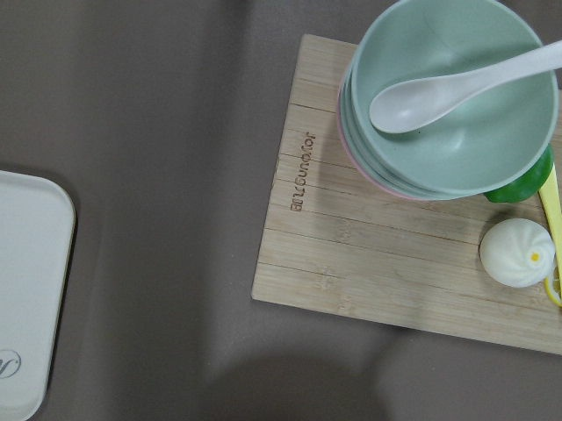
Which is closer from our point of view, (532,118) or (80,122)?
(532,118)

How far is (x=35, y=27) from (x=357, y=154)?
310 mm

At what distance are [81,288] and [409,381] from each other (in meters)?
0.314

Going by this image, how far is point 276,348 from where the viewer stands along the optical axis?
0.374 meters

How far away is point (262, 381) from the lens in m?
0.373

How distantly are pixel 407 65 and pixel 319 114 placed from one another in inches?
3.32

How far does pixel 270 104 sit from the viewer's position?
1.213 feet

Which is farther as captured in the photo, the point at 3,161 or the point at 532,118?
the point at 3,161

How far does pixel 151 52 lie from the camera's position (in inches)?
14.35

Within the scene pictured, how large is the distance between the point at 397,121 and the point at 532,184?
0.127m

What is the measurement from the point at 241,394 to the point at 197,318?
0.081 metres

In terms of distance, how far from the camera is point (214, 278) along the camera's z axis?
1.215 feet

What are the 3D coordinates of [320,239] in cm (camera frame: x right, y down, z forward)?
(3.4, 2.6, 35.9)

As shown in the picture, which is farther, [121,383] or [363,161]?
[121,383]

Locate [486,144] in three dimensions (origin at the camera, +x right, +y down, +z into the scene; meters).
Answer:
(0.146, -0.047, 0.290)

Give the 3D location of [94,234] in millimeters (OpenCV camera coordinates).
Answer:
(-169, 23, 366)

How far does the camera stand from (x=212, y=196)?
369mm

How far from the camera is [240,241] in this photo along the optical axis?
1.216 ft

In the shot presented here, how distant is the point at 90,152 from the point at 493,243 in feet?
1.188

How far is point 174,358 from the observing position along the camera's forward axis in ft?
1.213

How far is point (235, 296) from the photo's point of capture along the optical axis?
0.371 m
